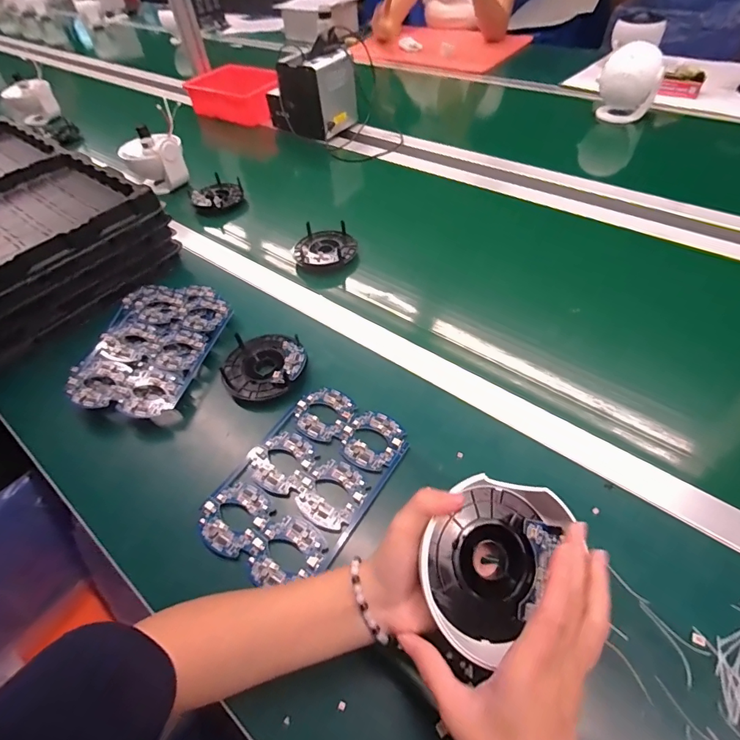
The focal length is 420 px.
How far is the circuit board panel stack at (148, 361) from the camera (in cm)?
54.4
